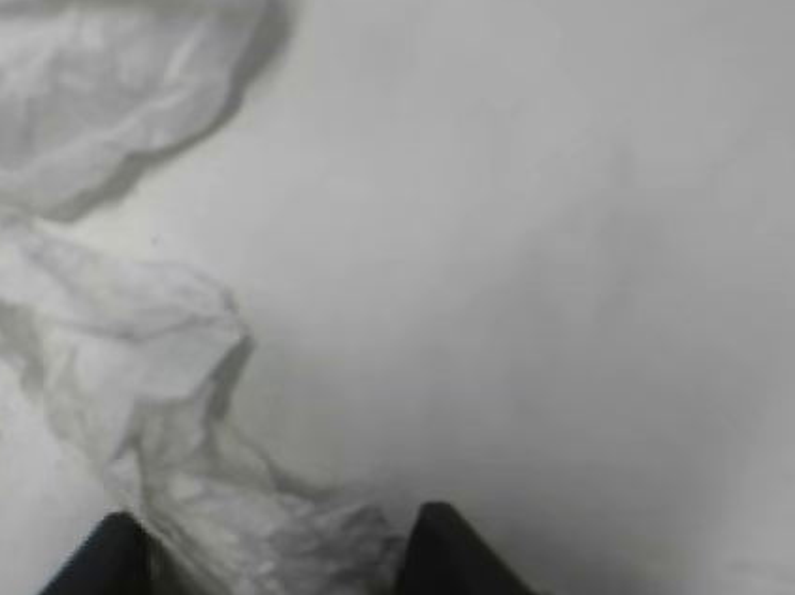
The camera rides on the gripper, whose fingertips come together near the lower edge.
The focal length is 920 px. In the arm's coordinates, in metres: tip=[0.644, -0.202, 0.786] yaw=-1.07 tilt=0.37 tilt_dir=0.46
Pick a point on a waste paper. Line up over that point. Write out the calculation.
Waste paper: pixel (247, 543)
Going straight down, the gripper lands at: (279, 588)
Error right in the picture: about -0.004 m
Error up in the picture: about 0.007 m
Picture right, in the arm's axes = (cos(yaw), sin(yaw)) = (cos(-1.07), sin(-1.07)) = (0.480, -0.877)
Picture up, in the arm's axes = (-sin(yaw), cos(yaw)) = (0.877, 0.480)
Move = error right * picture right + error up * picture up = -0.004 * (0.480, -0.877) + 0.007 * (0.877, 0.480) = (0.004, 0.007) m
Target = tip + move = (0.644, -0.202) + (0.004, 0.007) = (0.648, -0.195) m
Length of the move = sqrt(0.004^2 + 0.007^2) = 0.008 m
Lined up before moving (within 0.02 m)? 0.008 < 0.02, so yes
